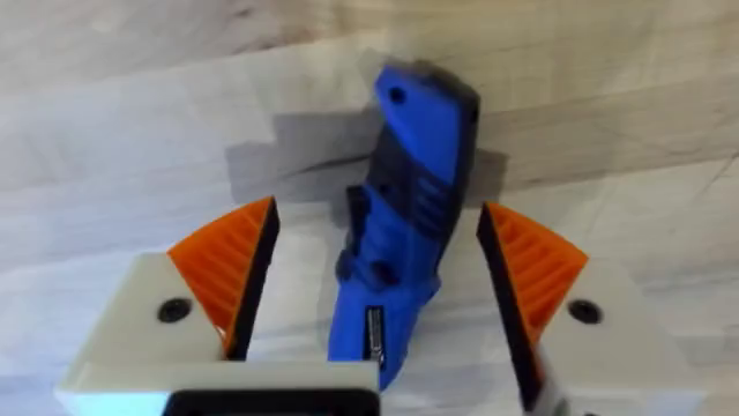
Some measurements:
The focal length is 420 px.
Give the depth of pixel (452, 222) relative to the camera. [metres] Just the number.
0.200
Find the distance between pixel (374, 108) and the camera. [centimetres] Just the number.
20.8
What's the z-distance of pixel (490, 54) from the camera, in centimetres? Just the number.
19.6
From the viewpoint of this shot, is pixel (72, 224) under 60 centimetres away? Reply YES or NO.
YES.
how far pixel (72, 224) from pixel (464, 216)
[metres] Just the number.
0.224
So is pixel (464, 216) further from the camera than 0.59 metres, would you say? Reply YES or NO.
NO.
